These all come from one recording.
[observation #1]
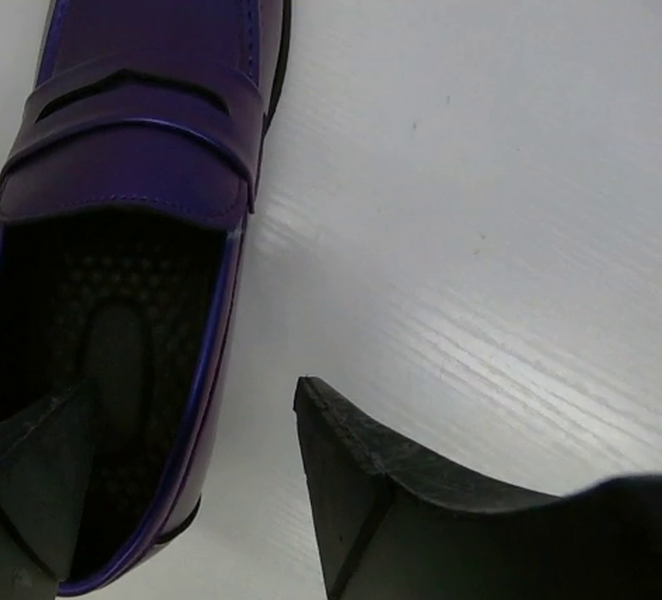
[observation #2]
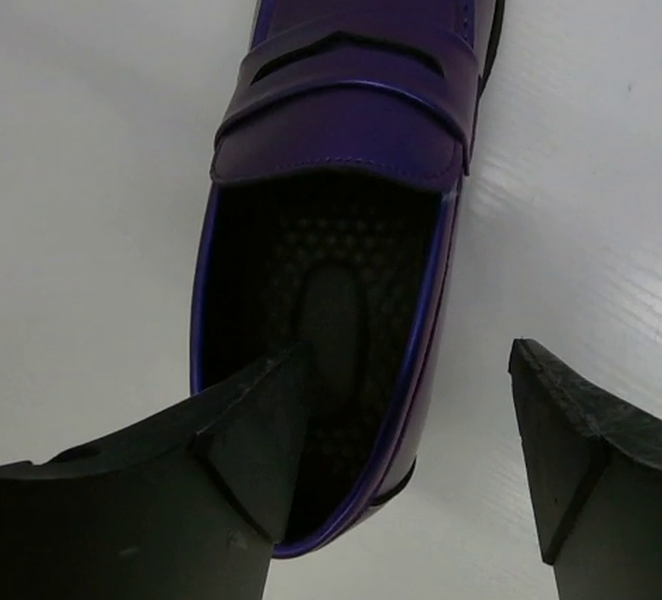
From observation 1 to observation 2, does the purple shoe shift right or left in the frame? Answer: right
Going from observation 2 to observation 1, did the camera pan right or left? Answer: right
